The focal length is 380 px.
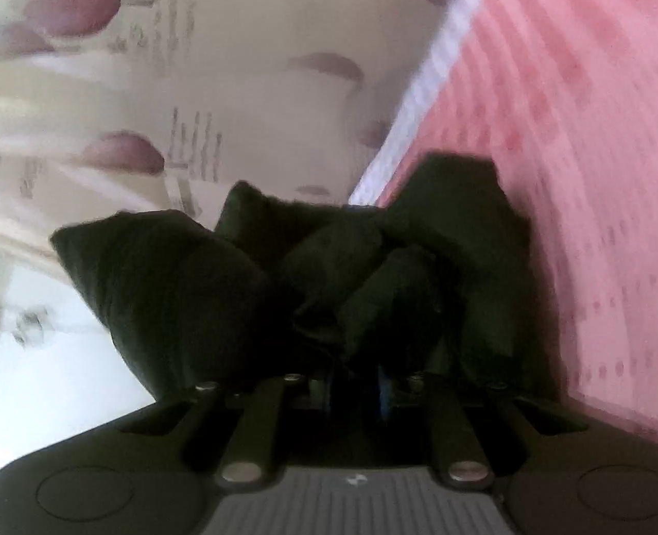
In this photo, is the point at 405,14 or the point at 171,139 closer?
the point at 405,14

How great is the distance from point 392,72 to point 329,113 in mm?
107

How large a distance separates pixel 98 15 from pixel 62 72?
161 mm

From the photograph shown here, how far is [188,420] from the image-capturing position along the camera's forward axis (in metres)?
0.074

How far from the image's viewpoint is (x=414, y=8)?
30.0 cm

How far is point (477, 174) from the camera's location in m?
0.125

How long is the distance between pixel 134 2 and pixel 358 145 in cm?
34.1

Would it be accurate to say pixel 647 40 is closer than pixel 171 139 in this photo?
Yes

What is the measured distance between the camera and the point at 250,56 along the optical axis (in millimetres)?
376

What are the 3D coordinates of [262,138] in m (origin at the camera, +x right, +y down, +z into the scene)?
(-0.095, -0.180, 0.520)

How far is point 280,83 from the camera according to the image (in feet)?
1.380

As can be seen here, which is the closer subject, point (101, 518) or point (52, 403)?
point (101, 518)

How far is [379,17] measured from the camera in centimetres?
31.6

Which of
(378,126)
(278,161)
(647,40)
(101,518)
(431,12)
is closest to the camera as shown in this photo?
(101,518)

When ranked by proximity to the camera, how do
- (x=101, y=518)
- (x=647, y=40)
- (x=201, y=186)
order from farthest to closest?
(x=201, y=186), (x=647, y=40), (x=101, y=518)

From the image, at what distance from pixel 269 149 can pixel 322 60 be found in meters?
0.186

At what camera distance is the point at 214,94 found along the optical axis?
44.6 centimetres

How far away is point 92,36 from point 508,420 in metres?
0.483

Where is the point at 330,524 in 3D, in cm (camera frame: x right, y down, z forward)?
(-0.1, 3.7, 4.6)

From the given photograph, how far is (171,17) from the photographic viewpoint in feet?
1.015

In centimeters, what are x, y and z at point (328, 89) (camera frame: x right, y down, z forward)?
(-0.4, -20.8, 42.1)

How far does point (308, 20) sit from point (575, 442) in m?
0.392

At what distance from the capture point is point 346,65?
1.238 ft
